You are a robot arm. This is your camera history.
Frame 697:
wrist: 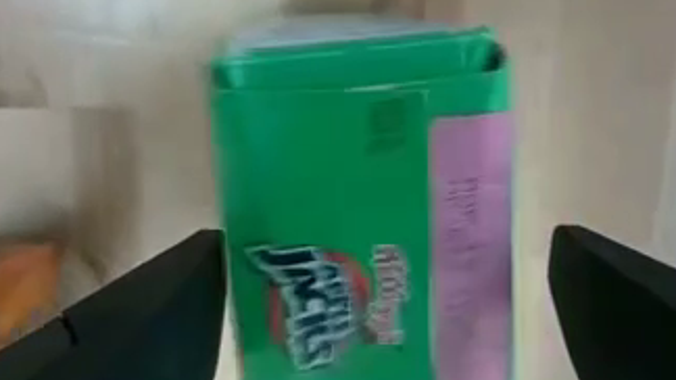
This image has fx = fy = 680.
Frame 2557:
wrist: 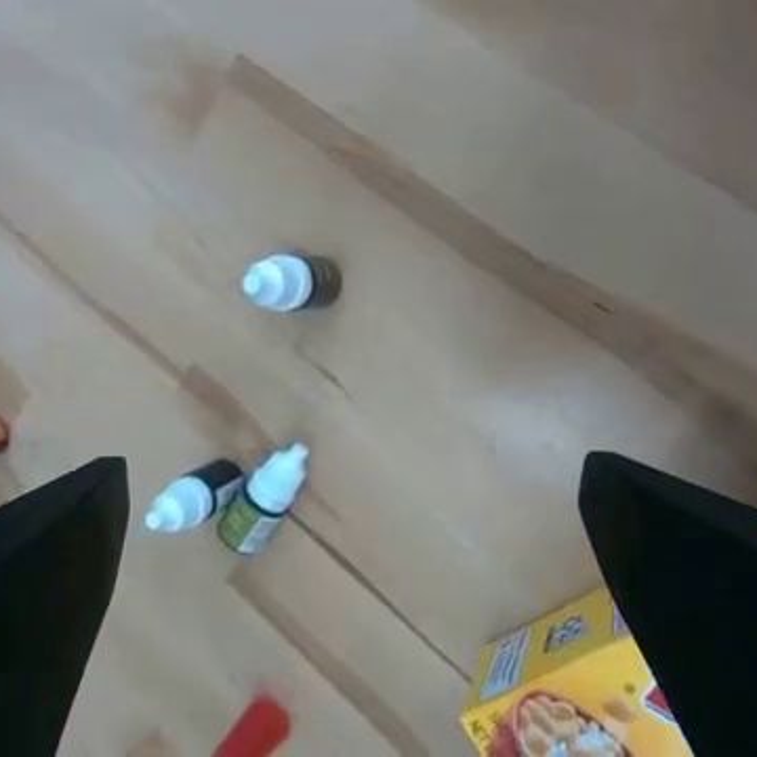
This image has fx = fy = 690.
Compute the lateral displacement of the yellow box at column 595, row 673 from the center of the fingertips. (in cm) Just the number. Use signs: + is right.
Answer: 6.6
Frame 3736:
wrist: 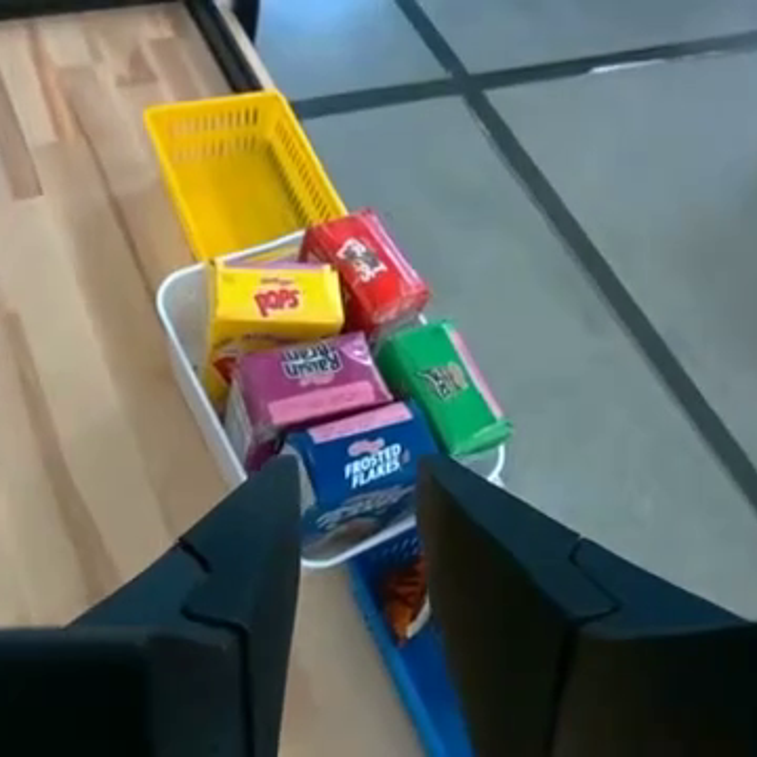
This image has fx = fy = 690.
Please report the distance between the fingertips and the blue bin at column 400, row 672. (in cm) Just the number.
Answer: 31.4
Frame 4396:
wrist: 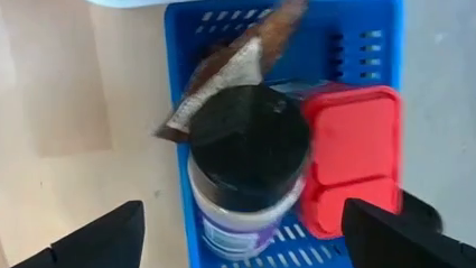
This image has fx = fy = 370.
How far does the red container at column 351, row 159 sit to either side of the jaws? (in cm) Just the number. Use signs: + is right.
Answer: 4.7
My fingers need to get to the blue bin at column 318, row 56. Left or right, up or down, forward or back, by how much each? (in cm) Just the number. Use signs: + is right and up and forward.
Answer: (5.1, 3.4, 13.6)
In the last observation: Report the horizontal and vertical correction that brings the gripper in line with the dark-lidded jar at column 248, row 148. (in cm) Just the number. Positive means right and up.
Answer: (-0.1, 1.5)
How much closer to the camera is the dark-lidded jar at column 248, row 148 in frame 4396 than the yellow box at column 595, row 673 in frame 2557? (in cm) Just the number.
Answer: 5.9
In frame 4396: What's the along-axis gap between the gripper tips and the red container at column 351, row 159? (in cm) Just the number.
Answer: 5.1
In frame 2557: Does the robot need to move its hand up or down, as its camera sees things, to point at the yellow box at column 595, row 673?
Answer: down
